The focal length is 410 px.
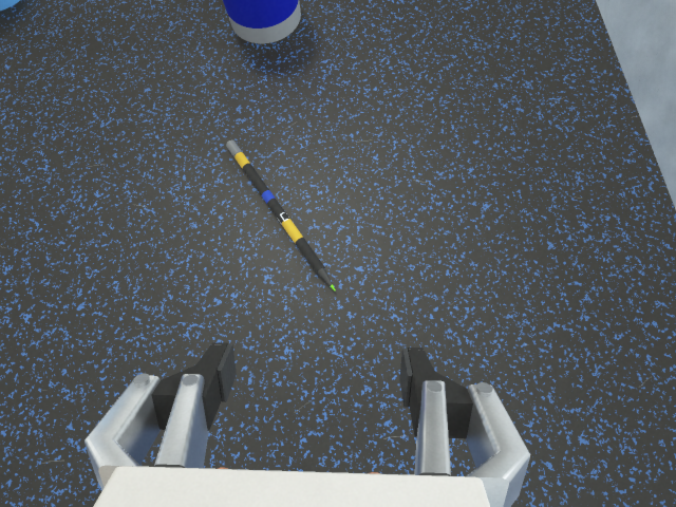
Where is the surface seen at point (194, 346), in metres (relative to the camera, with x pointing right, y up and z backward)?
(-0.091, -0.060, -0.264)

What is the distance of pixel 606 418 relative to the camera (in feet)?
0.779

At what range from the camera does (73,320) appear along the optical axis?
274mm

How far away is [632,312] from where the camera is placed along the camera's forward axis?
25.7cm

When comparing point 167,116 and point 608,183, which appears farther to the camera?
point 167,116

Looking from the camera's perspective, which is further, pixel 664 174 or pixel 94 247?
pixel 664 174

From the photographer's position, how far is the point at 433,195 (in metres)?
0.291

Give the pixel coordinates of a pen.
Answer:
(279, 212)

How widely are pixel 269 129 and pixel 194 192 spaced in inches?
2.92

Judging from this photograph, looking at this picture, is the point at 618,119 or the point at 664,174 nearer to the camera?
the point at 618,119

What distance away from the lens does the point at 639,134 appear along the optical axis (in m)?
0.298

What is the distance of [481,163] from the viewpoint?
29.7cm

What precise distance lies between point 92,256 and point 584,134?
1.185ft

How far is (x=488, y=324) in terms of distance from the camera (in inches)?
10.19

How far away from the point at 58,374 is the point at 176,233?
114 mm

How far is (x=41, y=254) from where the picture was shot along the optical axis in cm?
29.1

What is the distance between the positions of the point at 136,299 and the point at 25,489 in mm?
122

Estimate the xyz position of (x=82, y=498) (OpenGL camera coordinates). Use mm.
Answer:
(-147, -140, -238)
